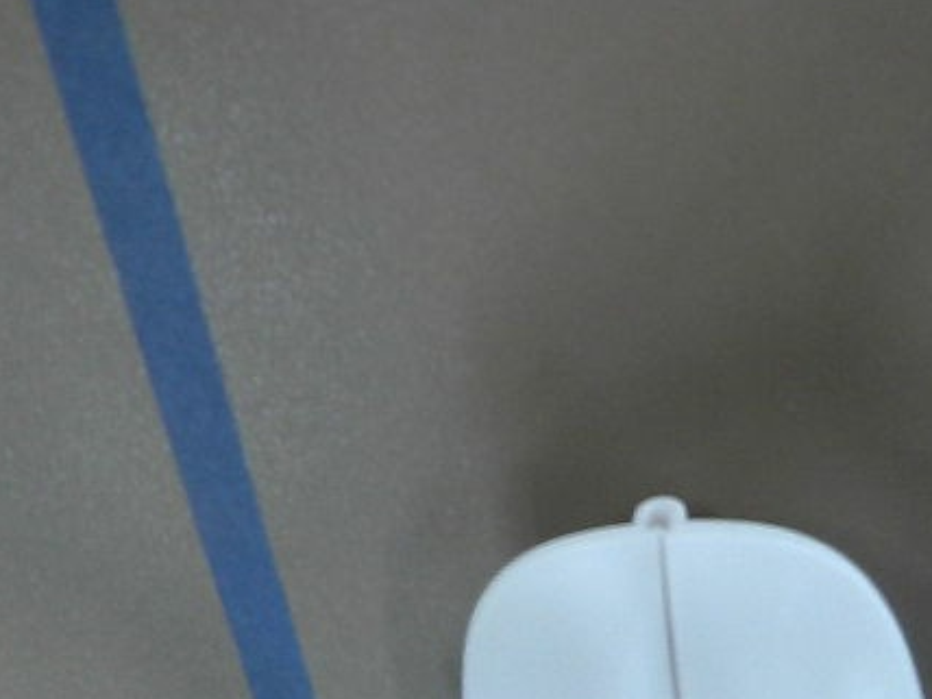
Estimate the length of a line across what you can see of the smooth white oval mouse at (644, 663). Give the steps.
True size ≈ 5.6 cm
Endpoints: (464, 663), (911, 663)
Apparent size = 911 − 464 = 447 px
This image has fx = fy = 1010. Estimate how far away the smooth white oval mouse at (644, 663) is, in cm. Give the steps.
Depth = focal length × true size / apparent size = 1010 × 5.6 / 447 = 12.7 cm
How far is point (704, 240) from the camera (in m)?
0.116
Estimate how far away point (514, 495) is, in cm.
13.6
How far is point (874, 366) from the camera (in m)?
0.121
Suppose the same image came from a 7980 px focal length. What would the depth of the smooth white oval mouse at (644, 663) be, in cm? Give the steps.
Depth = focal length × true size / apparent size = 7980 × 5.6 / 447 = 100.0 cm
